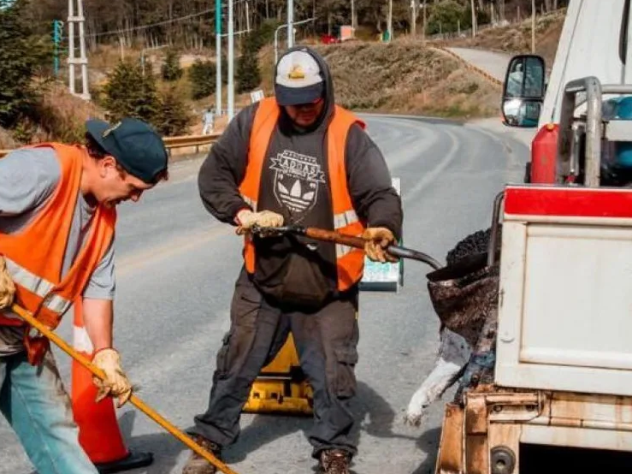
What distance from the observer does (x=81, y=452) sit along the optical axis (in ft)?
12.5

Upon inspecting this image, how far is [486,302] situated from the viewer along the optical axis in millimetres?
3925

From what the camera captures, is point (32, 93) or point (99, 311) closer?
point (99, 311)

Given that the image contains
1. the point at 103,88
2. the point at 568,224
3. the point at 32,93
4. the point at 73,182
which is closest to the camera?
the point at 568,224

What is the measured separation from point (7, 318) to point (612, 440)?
1.91 meters

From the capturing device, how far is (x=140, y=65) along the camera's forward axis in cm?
3197

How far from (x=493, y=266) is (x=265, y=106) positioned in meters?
1.60

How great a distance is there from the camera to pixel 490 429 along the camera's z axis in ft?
9.51

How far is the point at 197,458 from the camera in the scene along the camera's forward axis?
492 cm

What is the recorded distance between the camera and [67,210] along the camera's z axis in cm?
362

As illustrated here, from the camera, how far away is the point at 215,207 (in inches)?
192

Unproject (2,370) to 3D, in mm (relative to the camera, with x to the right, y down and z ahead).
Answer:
(-1068, 453, 3653)

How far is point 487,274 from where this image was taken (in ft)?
12.9

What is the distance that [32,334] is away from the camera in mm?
3714

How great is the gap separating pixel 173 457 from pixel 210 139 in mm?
23034

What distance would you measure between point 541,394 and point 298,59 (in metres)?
2.22

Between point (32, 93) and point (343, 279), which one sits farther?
point (32, 93)

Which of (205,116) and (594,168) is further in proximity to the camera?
(205,116)

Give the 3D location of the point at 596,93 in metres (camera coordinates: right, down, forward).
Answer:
(0.81, -0.42, 3.24)

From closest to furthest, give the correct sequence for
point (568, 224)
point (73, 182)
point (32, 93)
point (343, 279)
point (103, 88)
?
point (568, 224)
point (73, 182)
point (343, 279)
point (32, 93)
point (103, 88)

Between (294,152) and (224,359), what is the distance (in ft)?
3.26

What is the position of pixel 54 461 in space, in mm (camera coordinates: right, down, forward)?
(-915, 786, 3763)

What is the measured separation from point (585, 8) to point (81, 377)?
3095 millimetres
